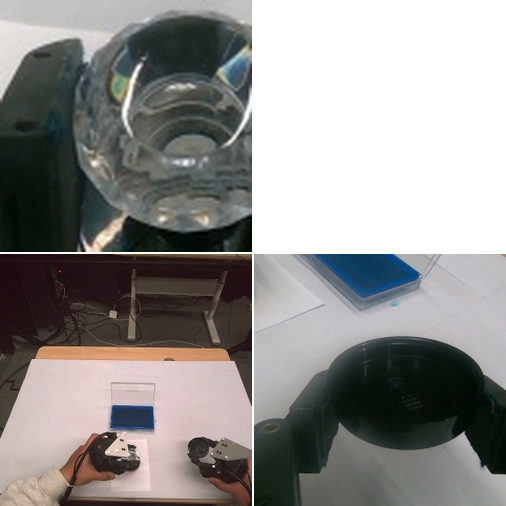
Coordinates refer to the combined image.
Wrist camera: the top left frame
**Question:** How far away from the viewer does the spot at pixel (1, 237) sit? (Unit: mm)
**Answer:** ~70 millimeters

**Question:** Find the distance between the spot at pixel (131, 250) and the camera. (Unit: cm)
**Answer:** ~10.5 centimeters

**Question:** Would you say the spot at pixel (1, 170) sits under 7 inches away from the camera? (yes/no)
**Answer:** yes

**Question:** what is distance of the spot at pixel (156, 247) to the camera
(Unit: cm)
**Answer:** ~10.4 centimeters

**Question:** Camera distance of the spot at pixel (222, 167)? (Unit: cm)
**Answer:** ~8.6 centimeters

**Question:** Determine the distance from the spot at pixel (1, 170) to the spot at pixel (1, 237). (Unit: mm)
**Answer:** ~13 millimeters

